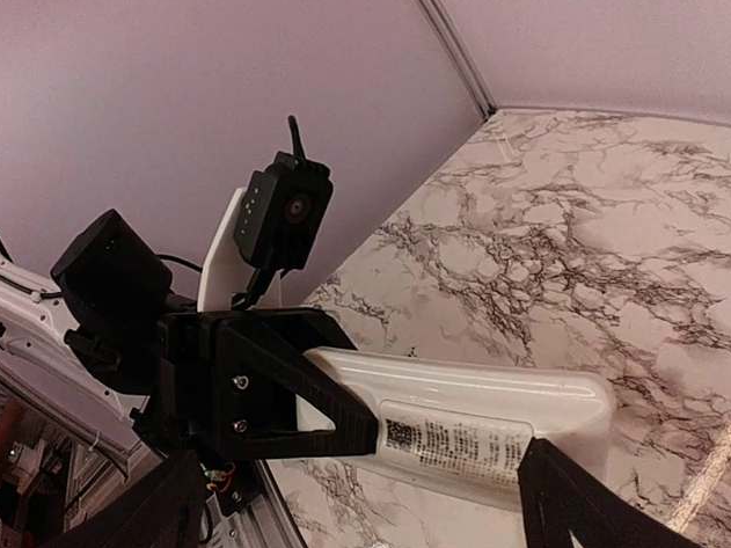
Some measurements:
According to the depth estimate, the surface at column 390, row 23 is 64.1 centimeters from the camera.
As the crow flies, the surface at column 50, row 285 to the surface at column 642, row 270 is 55.4 centimeters.
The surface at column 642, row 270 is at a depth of 33.2 centimeters.
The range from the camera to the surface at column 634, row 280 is 33.0 centimeters.
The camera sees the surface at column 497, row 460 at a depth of 10.7 centimeters.
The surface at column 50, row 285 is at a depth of 27.4 centimeters.
